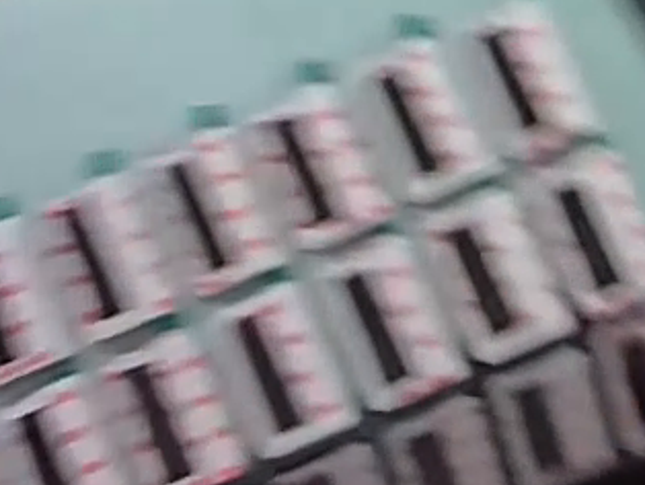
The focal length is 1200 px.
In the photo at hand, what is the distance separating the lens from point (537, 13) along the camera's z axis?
43.3 cm

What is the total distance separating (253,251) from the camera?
0.424 meters

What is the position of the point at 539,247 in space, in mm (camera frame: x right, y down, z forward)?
(76, 2, 420)

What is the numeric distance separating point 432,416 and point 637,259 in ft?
0.295

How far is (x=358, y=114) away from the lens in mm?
428

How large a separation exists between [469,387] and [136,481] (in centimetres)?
12.0

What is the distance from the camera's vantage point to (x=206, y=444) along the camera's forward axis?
1.351ft

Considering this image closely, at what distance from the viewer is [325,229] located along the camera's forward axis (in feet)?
1.374

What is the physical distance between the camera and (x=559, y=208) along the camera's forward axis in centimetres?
42.1

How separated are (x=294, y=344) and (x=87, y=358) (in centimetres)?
7.3

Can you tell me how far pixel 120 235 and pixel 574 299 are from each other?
0.161 m

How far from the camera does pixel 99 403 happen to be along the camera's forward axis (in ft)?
1.363

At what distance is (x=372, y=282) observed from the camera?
1.382 ft

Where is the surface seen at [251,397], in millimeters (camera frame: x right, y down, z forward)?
(-25, 54, 414)

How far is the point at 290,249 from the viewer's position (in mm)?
423

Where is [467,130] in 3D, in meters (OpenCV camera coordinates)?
(0.052, -0.040, 0.427)

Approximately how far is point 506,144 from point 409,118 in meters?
0.036

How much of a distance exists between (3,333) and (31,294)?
17 millimetres
